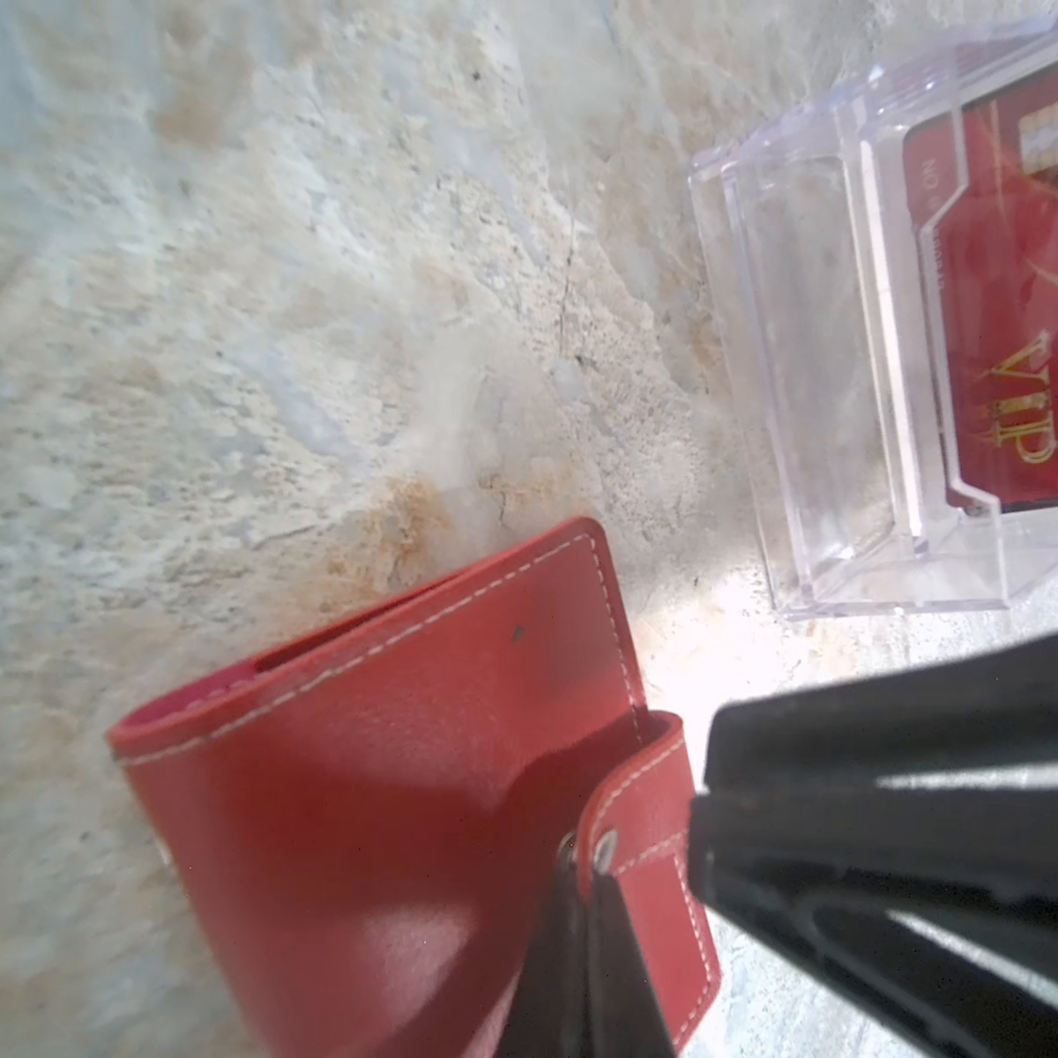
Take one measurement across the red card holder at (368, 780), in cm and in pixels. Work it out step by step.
Physical size ≈ 8.3 cm
Edges: (217, 958), (687, 757)
Size in the image = √((687 − 217)² + (958 − 757)²) = 511 px
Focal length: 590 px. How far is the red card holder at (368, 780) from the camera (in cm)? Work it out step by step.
Depth = focal length × physical size / size in the image = 590 × 8.3 / 511 = 9.6 cm
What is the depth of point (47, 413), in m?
0.072
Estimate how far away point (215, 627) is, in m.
0.083
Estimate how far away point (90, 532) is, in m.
0.074
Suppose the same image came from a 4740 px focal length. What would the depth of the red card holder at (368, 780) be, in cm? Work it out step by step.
Depth = focal length × physical size / size in the image = 4740 × 8.3 / 511 = 77.0 cm
